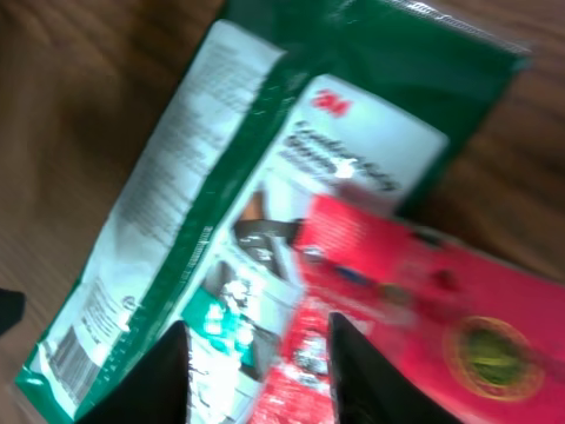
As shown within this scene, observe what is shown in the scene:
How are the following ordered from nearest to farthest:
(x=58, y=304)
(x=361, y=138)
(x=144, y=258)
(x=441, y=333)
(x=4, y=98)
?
(x=441, y=333)
(x=361, y=138)
(x=144, y=258)
(x=58, y=304)
(x=4, y=98)

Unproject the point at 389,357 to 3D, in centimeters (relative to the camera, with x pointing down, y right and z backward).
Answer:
(5.5, 4.0, -14.7)

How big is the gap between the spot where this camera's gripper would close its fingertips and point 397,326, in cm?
7.5

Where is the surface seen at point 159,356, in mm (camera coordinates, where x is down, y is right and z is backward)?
(28, -24, -71)

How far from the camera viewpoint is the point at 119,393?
0.196 ft

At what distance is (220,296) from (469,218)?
11.2 cm

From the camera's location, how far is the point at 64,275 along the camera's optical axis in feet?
0.776

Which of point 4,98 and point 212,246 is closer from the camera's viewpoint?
point 212,246

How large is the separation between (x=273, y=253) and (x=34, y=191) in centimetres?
18.5

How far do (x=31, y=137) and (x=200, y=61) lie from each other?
0.143 m

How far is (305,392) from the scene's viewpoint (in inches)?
6.44

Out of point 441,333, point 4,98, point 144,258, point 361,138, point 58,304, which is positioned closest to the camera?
point 441,333

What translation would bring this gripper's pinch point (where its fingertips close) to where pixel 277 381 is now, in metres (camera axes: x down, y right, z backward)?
(0.040, 0.006, -0.074)

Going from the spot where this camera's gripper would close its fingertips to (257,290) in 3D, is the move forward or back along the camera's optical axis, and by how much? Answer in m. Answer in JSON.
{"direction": "forward", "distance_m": 0.079}

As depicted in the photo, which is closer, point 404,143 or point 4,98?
point 404,143

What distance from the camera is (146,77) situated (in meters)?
0.217

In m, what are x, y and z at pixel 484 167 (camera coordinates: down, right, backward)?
(-0.018, 0.080, -0.159)

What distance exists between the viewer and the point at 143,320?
0.647 feet

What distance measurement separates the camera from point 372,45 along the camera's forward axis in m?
0.170

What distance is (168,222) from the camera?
192 millimetres

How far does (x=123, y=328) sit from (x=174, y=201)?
3.04 inches

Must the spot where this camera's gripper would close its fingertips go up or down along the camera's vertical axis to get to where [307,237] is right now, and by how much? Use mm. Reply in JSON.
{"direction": "up", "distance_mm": 24}

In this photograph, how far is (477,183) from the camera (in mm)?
160

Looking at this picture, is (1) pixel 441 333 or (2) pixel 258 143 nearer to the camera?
(1) pixel 441 333

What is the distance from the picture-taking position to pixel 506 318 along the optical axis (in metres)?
0.141

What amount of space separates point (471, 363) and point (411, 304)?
2.7 centimetres
